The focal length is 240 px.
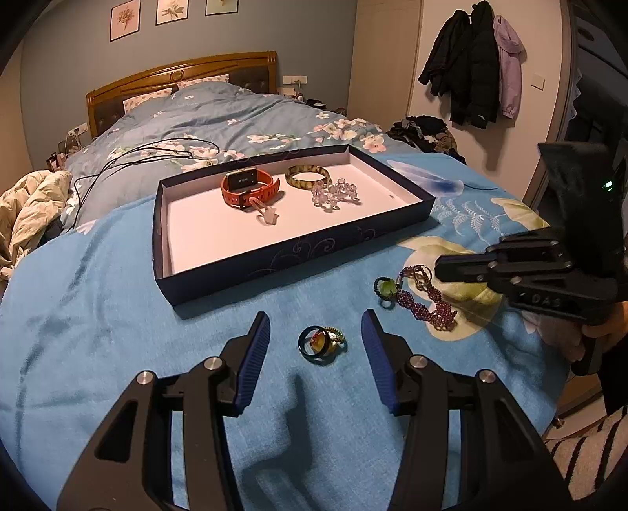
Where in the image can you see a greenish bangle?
(307,176)

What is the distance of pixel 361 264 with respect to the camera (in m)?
0.218

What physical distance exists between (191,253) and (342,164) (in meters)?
0.279

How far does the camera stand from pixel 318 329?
0.522 feet

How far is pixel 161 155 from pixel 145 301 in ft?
1.701

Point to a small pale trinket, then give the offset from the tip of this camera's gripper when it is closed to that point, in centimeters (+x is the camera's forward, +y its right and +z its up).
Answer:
[268, 214], offset (12.4, -5.0, 7.7)

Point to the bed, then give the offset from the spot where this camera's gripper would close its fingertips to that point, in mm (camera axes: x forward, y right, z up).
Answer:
[118,299], offset (31, -177, -6)

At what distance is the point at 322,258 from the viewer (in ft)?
0.722

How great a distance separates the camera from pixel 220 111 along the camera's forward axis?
3.329 ft

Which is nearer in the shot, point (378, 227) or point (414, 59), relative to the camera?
point (378, 227)

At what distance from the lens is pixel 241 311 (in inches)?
6.79

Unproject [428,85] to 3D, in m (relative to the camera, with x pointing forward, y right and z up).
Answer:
(1.394, 0.890, 1.326)

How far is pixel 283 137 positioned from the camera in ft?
2.743

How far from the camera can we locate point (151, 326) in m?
0.151

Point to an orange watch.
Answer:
[247,189]

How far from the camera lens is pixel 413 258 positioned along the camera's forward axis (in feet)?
0.744

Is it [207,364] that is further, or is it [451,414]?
[451,414]

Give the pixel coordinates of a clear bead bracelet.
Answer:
(334, 195)

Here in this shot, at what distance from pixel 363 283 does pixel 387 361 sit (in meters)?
0.123

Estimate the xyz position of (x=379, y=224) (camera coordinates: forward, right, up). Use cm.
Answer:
(23.3, 6.4, 3.0)

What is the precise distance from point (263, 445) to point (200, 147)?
87.9cm

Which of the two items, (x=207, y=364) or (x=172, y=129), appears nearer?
(x=207, y=364)

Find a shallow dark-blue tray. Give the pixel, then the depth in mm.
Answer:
(298, 256), 205 mm
